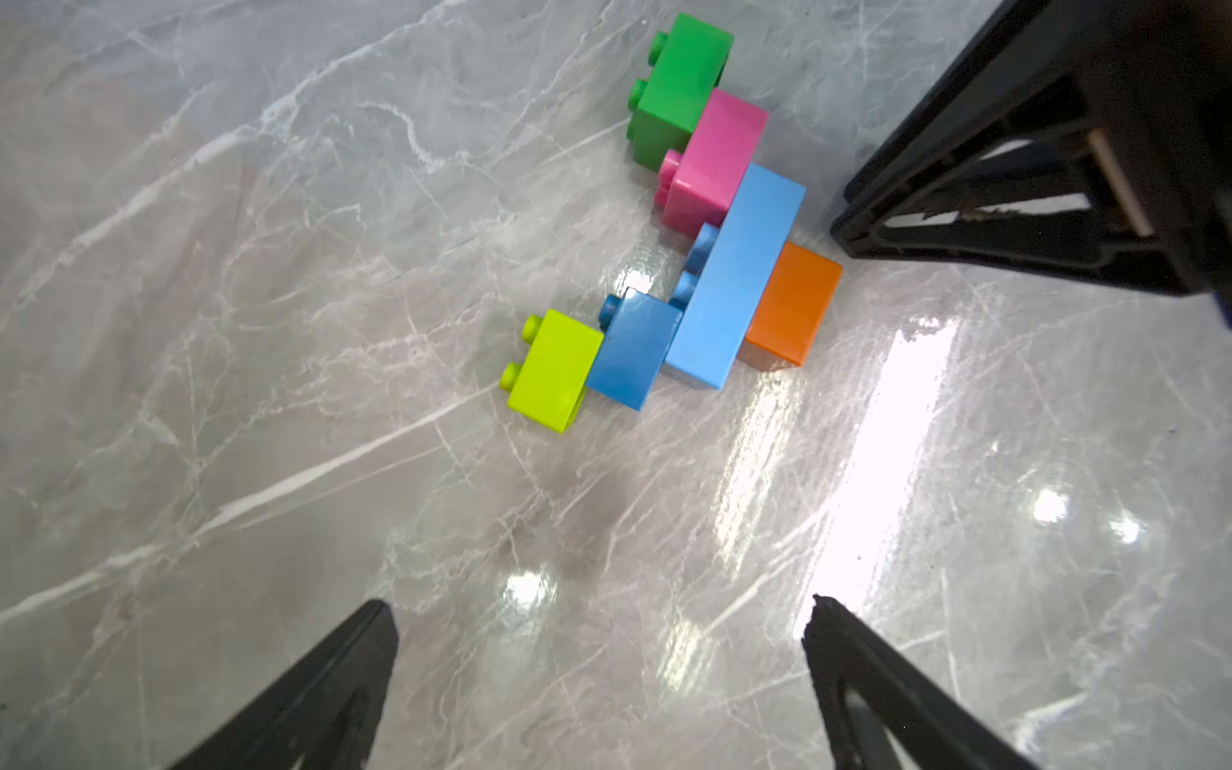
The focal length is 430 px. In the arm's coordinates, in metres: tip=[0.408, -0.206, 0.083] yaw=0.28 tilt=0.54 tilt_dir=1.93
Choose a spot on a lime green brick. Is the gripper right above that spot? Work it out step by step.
Lime green brick: pixel (545, 383)
Where the gripper would land: (612, 535)
Error right in the picture ~ -0.020 m
Error up in the picture ~ 0.051 m
Picture right, in the arm's axes = (cos(yaw), sin(yaw)) = (cos(0.28), sin(0.28)) = (0.961, 0.276)
Picture up, in the arm's axes = (-sin(yaw), cos(yaw)) = (-0.276, 0.961)
Move = error right * picture right + error up * picture up = -0.020 * (0.961, 0.276) + 0.051 * (-0.276, 0.961) = (-0.033, 0.043) m
Goal = tip + move = (0.408, -0.206) + (-0.033, 0.043) = (0.375, -0.163) m
Length of the move = sqrt((-0.033)**2 + 0.043**2) = 0.054 m
Lined up (within 0.02 m)? 0.054 >= 0.02, so no
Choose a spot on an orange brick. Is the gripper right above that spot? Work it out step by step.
Orange brick: pixel (806, 276)
Where the gripper would land: (612, 535)
Error right in the picture ~ 0.061 m
Error up in the picture ~ 0.081 m
Picture right, in the arm's axes = (cos(yaw), sin(yaw)) = (cos(0.28), sin(0.28)) = (0.961, 0.276)
Picture up, in the arm's axes = (-sin(yaw), cos(yaw)) = (-0.276, 0.961)
Move = error right * picture right + error up * picture up = 0.061 * (0.961, 0.276) + 0.081 * (-0.276, 0.961) = (0.036, 0.095) m
Goal = tip + move = (0.408, -0.206) + (0.036, 0.095) = (0.444, -0.111) m
Length of the move = sqrt(0.036**2 + 0.095**2) = 0.102 m
Lined up (within 0.02 m)? 0.102 >= 0.02, so no
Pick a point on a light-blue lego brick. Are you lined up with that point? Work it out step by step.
Light-blue lego brick: pixel (720, 295)
Where the gripper would land: (612, 535)
Error right in the picture ~ 0.034 m
Error up in the picture ~ 0.076 m
Picture right, in the arm's axes = (cos(yaw), sin(yaw)) = (cos(0.28), sin(0.28)) = (0.961, 0.276)
Picture up, in the arm's axes = (-sin(yaw), cos(yaw)) = (-0.276, 0.961)
Move = error right * picture right + error up * picture up = 0.034 * (0.961, 0.276) + 0.076 * (-0.276, 0.961) = (0.012, 0.082) m
Goal = tip + move = (0.408, -0.206) + (0.012, 0.082) = (0.420, -0.124) m
Length of the move = sqrt(0.012**2 + 0.082**2) = 0.083 m
Lined up (within 0.02 m)? 0.083 >= 0.02, so no
